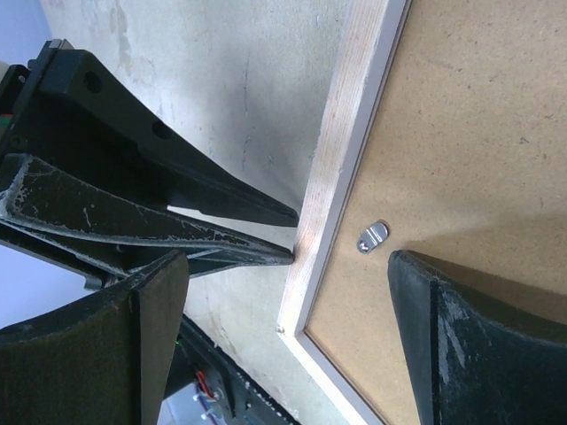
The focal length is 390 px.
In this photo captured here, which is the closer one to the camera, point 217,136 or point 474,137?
point 474,137

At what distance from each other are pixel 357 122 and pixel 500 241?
0.060m

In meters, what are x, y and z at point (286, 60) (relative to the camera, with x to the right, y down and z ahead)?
(0.002, -0.070, 0.178)

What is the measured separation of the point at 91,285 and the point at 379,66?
0.167 meters

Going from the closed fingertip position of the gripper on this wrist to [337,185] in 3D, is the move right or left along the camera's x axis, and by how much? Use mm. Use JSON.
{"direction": "right", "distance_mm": 19}

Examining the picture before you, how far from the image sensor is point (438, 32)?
0.364 feet

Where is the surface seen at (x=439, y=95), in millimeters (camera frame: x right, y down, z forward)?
(48, -36, 116)

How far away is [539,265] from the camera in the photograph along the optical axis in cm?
11.1

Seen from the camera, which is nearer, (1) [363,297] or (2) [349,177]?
(2) [349,177]

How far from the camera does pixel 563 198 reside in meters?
0.100

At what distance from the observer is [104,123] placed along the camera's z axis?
0.492 feet

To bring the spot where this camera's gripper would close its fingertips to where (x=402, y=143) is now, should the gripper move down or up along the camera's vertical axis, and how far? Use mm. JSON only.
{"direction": "up", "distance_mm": 41}

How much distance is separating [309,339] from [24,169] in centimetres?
16.8

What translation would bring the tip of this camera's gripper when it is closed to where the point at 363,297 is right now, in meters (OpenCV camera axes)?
(0.035, 0.022, 0.028)

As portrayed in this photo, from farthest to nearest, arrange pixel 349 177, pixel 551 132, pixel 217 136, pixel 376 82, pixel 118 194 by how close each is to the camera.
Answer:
pixel 217 136 > pixel 118 194 > pixel 349 177 > pixel 376 82 > pixel 551 132

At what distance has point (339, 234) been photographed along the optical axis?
0.173 meters

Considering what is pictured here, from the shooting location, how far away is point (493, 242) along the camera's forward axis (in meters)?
0.119

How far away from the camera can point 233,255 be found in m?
0.188

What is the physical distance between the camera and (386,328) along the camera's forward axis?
17.1 centimetres

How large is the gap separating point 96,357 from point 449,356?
0.263 ft

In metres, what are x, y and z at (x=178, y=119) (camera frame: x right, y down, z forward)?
(-0.080, -0.070, 0.296)

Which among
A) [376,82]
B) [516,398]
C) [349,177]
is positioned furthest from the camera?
[349,177]

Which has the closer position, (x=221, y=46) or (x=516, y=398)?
(x=516, y=398)

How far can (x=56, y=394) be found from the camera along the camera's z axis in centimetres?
6.6

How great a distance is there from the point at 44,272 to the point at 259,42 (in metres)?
0.614

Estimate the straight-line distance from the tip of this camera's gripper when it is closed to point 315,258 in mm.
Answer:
34

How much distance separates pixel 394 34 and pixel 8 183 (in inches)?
5.07
